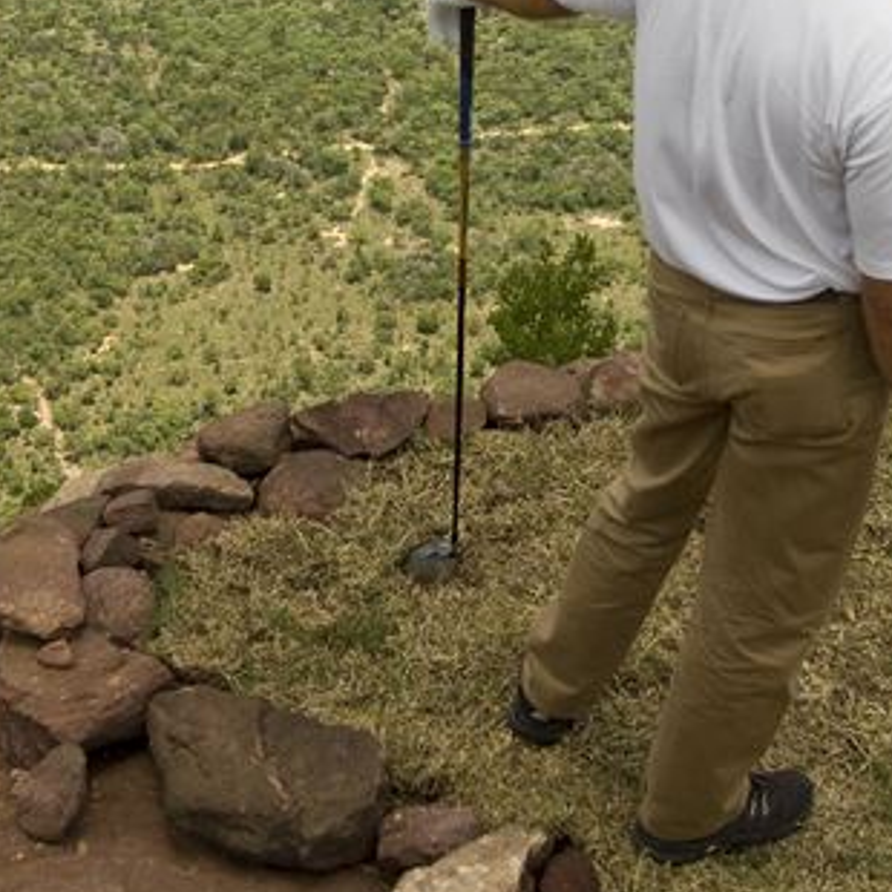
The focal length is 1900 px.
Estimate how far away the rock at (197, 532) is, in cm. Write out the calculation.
Endpoints: (155, 518), (237, 519)
Physical size ≈ 25.5 cm
Apparent size = √((237 - 155)² + (519 - 518)²) = 82 px
Distance = focal length · physical size / apparent size = 1900 · 25.5 / 82 = 590.9 cm
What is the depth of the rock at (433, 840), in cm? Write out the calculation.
Endpoints: (374, 858), (482, 819)
Physical size ≈ 28.0 cm
Apparent size = √((482 - 374)² + (858 - 819)²) = 115 px
Distance = focal length · physical size / apparent size = 1900 · 28.0 / 115 = 462.6 cm
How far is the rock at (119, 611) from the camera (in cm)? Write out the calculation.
Endpoints: (122, 566), (122, 643)
Physical size ≈ 22.7 cm
Apparent size = 643 - 566 = 77 px
Distance = focal length · physical size / apparent size = 1900 · 22.7 / 77 = 560.1 cm
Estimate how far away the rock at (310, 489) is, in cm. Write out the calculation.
Endpoints: (258, 484), (357, 484)
Physical size ≈ 32.5 cm
Apparent size = 357 - 258 = 99 px
Distance = focal length · physical size / apparent size = 1900 · 32.5 / 99 = 623.7 cm
